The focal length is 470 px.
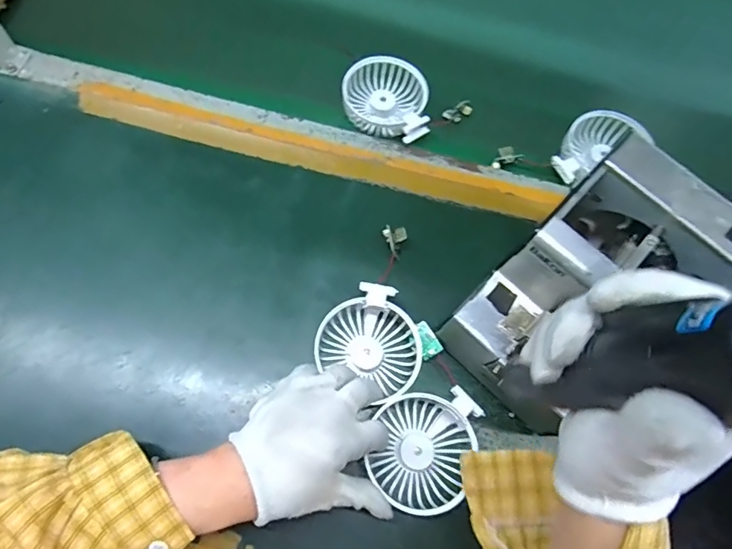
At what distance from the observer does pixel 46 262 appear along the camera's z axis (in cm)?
42.4

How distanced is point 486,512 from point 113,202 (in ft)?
1.397

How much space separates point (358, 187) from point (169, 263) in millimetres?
202

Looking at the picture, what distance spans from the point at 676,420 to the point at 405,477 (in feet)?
0.911

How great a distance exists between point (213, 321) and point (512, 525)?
0.291m

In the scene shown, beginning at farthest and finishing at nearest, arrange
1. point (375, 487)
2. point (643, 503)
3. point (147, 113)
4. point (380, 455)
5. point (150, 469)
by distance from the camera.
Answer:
point (147, 113) > point (380, 455) > point (375, 487) > point (150, 469) > point (643, 503)

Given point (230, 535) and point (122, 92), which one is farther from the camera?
point (122, 92)

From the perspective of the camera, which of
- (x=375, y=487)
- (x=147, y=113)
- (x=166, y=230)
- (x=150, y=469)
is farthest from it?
(x=147, y=113)

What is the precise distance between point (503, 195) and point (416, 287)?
0.139 meters

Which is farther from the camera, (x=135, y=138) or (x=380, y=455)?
(x=135, y=138)

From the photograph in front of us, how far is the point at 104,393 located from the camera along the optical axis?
0.391m

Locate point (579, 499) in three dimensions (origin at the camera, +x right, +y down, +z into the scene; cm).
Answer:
(9.7, 10.2, 22.1)

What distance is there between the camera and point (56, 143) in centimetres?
46.7

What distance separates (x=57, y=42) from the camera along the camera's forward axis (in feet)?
1.781

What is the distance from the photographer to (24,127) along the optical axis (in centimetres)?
47.0

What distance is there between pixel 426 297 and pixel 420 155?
159 mm

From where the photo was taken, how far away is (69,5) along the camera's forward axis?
54.3cm

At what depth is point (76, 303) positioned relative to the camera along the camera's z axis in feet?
1.363

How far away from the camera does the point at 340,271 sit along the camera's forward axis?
45.5 centimetres

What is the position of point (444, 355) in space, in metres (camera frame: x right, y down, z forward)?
(0.070, 0.073, 0.432)

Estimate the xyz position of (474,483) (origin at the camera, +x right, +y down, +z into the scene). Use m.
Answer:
(0.079, 0.152, 0.349)

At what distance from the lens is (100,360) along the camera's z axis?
40.3 cm

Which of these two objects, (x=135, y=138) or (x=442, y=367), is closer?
(x=442, y=367)
